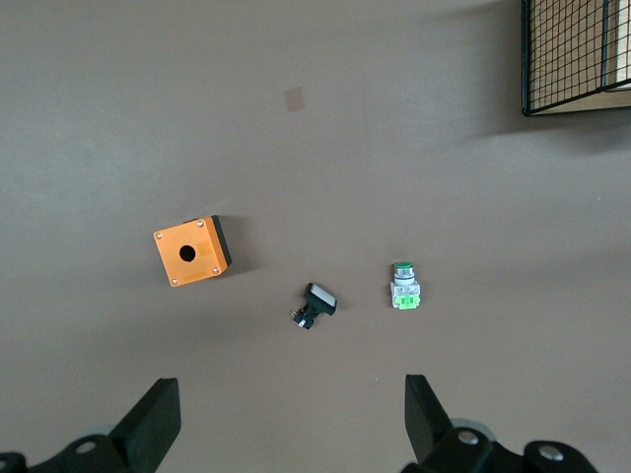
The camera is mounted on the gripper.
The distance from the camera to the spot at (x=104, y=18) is 51 centimeters.
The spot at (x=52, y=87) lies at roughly 53 centimeters from the camera.
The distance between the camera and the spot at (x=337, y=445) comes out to 61 centimeters.
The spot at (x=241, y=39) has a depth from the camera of 51 centimeters.
